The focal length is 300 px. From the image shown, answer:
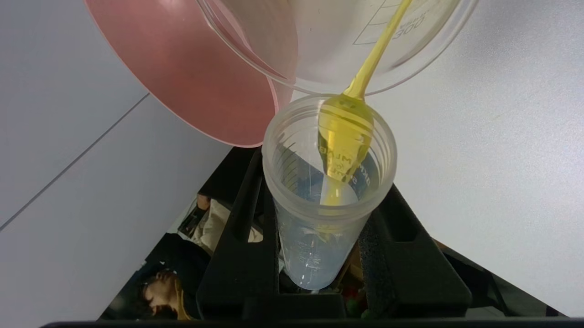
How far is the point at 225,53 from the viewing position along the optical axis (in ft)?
0.84

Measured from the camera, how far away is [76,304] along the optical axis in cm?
48.7

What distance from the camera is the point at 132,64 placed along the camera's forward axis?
0.23m

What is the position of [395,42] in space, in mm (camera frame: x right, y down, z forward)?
(69, -78, 190)

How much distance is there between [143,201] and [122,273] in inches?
7.03

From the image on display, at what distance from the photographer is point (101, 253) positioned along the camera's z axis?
480 millimetres

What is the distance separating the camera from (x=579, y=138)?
0.17m

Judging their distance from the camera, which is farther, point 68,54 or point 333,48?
point 68,54

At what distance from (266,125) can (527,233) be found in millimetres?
248

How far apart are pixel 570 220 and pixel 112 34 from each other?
368 mm

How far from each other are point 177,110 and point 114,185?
9.53 inches

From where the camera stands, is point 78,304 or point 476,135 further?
point 78,304

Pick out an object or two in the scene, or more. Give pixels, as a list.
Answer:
- yellow stream (376,49)

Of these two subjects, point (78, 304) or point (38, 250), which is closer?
point (38, 250)

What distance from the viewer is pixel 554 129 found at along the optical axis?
17.7 cm

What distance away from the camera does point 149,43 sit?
232 millimetres

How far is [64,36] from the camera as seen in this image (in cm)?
25.3

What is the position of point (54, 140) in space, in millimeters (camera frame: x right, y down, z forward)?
(-239, -21, 298)
